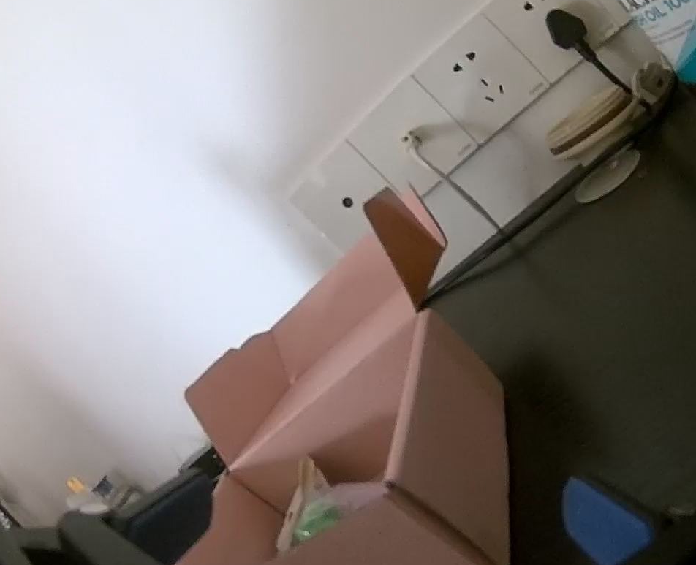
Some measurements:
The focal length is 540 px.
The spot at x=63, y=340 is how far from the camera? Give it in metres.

0.691 m

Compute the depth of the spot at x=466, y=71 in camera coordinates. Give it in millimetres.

438 mm

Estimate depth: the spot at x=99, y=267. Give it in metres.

0.624 m

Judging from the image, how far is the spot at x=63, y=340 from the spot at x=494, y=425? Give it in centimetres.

66.4 cm

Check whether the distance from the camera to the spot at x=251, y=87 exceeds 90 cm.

no

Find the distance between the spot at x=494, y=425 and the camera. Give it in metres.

0.219 m

